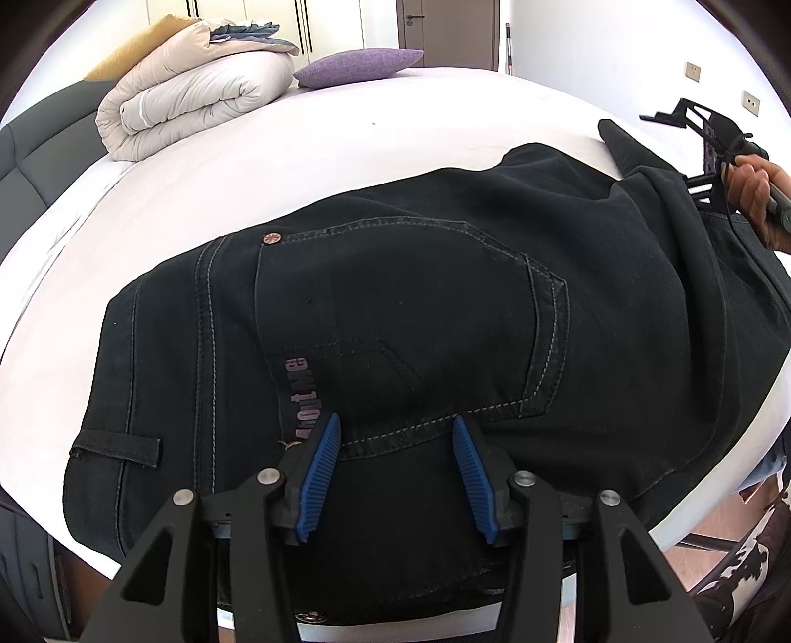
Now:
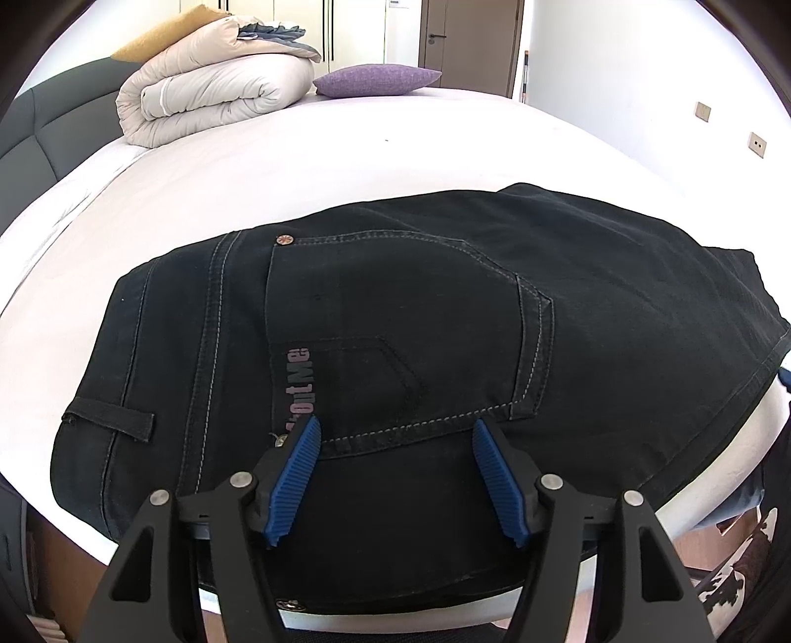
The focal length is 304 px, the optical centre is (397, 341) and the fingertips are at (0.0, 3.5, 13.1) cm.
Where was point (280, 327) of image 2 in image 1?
[273, 335]
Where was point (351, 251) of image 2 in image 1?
[342, 244]
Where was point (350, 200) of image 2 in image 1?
[340, 190]
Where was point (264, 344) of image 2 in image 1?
[260, 354]
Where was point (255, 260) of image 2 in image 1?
[242, 264]
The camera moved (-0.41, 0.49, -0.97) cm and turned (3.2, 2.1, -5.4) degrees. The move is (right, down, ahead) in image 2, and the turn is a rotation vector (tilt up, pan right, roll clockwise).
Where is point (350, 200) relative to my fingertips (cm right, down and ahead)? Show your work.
Same point in image 1: (340, 190)
Lens distortion: too large to triangulate
Depth by eye: about 26.7 cm
Right of the camera: about -4.5 cm
Down from the camera: about -13.5 cm
Offset = (right, down, depth) - fingertips = (-4.5, -13.5, 26.7) - (0.0, 3.5, 13.1) = (-4.5, -17.0, 13.6) cm
Between the fingers? no
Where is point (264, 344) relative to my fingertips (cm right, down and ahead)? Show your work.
Same point in image 1: (260, 354)
Lens distortion: small
Without the rotation = (260, 354) rotated by (-3.2, -2.1, 5.4) degrees = (245, 358)
Disparity in x = 245 - 264 = -19 px
Pixels from centre = 245 - 397 = -152 px
Depth = (focal length * move right - pixels from centre * move ahead) / disparity = (304 * (-0.41) - (-152) * (-0.97)) / (-19) = (-124.64 - 147.44) / (-19) = -272.08 / (-19) = 14.3 cm
Right of the camera: about -6.7 cm
Down from the camera: about 0.2 cm
Offset = (right, down, depth) - fingertips = (-6.7, 0.2, 14.3) - (0.0, 3.5, 13.1) = (-6.7, -3.3, 1.2) cm
Between the fingers? no
